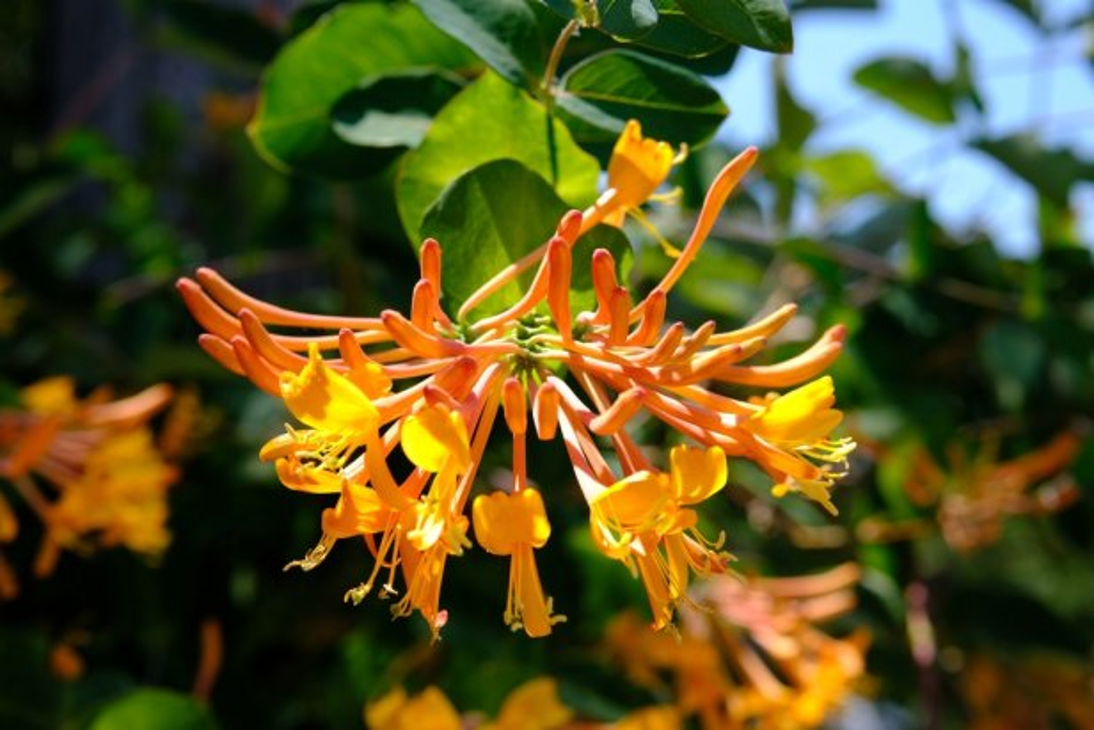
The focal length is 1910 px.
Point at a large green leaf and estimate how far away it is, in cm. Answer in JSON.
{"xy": [508, 235], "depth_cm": 34.4}
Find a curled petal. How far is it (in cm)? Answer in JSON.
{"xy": [327, 398], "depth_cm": 29.1}
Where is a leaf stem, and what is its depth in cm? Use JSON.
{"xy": [556, 61], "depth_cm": 35.2}
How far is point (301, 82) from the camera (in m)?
0.399
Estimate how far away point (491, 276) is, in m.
0.346
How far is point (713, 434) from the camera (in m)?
0.309
